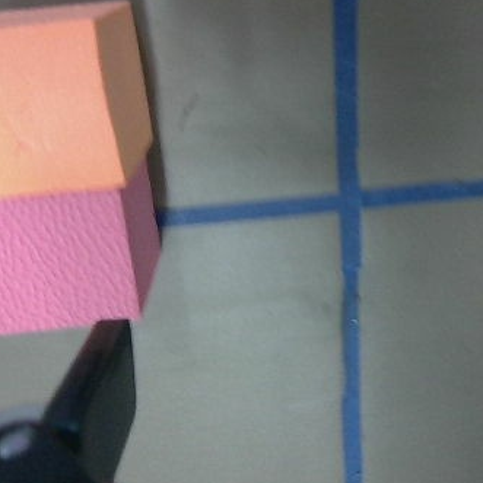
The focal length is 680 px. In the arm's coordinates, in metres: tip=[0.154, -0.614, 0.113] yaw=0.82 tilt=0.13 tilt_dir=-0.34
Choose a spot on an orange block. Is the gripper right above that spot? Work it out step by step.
Orange block: pixel (38, 86)
Where the gripper would land: (307, 163)
Error right in the image ≈ -0.085 m
Error up in the image ≈ 0.045 m
Image right, in the arm's axes = (cos(yaw), sin(yaw)) = (cos(0.82), sin(0.82)) = (0.682, 0.731)
Image up, in the arm's axes = (-sin(yaw), cos(yaw)) = (-0.731, 0.682)
Move = error right · image right + error up · image up = -0.085 · (0.682, 0.731) + 0.045 · (-0.731, 0.682) = (-0.091, -0.031) m
Target = tip + move = (0.154, -0.614) + (-0.091, -0.031) = (0.063, -0.645) m
Distance to move = √((-0.091)² + (-0.031)²) = 0.096 m
Lined up (within 0.02 m)? 0.096 ≥ 0.02, so no
